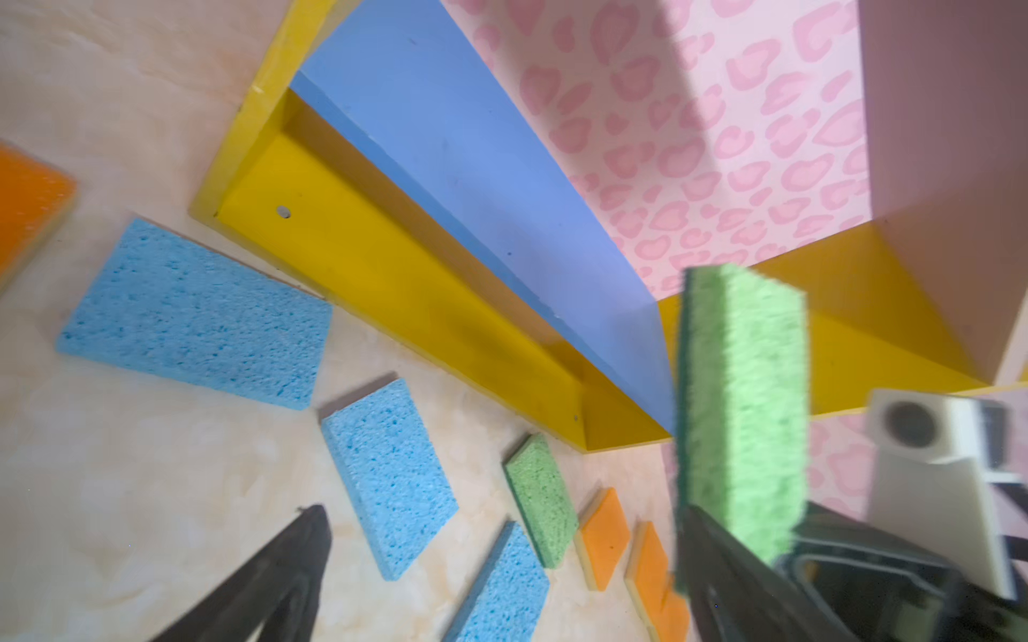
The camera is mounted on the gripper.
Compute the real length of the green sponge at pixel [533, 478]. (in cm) 12.1
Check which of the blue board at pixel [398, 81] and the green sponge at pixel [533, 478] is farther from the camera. green sponge
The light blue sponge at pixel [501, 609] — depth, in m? 0.315
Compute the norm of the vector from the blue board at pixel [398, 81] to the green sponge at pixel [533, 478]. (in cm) 36.0
